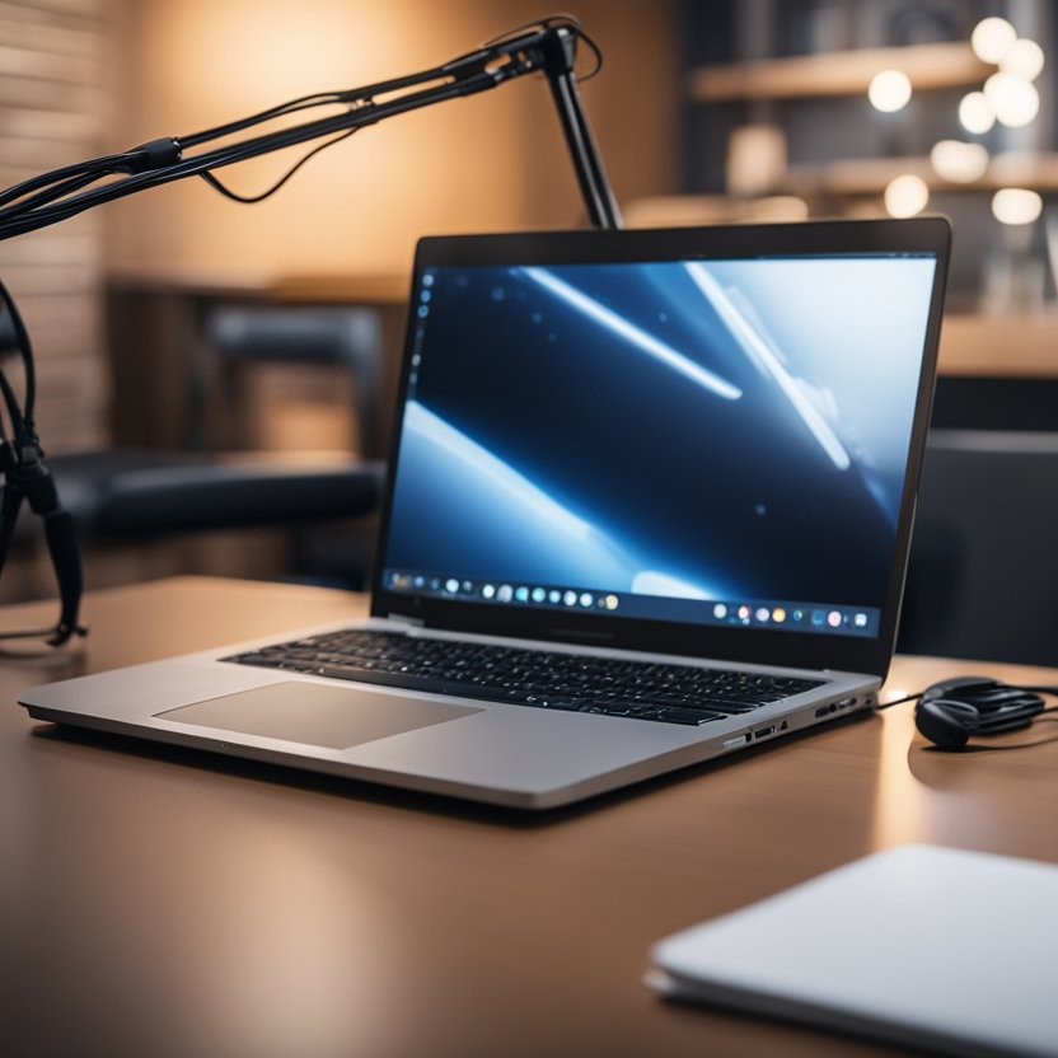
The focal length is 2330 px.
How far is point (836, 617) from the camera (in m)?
1.065
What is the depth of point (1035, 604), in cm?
168.7
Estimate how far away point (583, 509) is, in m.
1.137
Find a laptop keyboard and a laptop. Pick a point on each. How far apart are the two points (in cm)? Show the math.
Laptop keyboard: pixel (528, 677), depth ≈ 104.4 cm
Laptop: pixel (600, 520), depth ≈ 113.2 cm
Gap across the image ≈ 7.5 cm
Depth gap = 113.2 - 104.4 = 8.8 cm
Distance = sqrt(gap across the image^2 + depth gap^2) = sqrt(7.5^2 + 8.8^2) = 11.6 cm
